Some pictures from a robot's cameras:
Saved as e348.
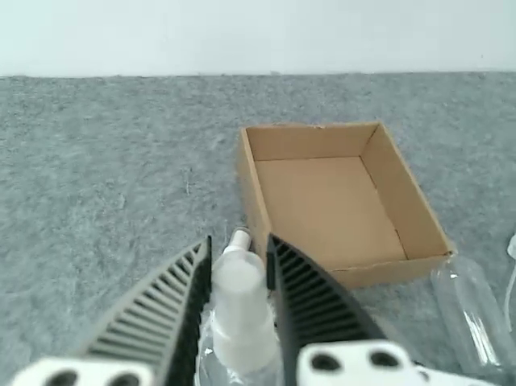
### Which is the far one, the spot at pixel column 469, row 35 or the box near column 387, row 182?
the spot at pixel column 469, row 35

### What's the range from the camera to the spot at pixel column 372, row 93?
548 mm

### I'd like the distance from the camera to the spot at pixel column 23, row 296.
309 mm

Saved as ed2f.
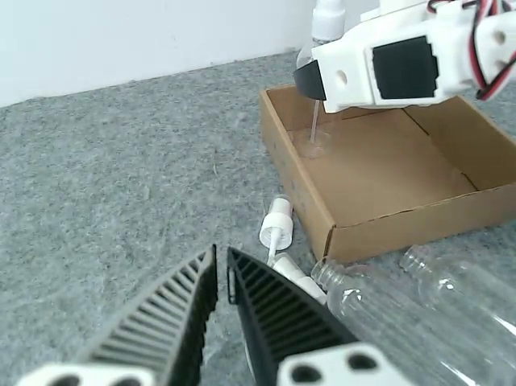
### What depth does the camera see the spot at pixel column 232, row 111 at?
437 mm

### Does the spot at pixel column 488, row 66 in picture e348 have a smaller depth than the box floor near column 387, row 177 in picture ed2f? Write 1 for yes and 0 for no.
0

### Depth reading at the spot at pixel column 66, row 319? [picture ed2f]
272 mm

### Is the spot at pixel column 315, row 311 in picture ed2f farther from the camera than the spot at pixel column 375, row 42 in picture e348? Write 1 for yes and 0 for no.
0

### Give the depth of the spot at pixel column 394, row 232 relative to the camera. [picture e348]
403 mm

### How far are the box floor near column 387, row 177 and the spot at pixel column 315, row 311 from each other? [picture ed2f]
284 mm

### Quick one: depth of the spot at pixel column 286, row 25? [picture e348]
515 mm

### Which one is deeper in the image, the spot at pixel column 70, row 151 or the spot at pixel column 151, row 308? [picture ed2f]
the spot at pixel column 70, row 151

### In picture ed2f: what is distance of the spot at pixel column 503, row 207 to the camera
275 mm

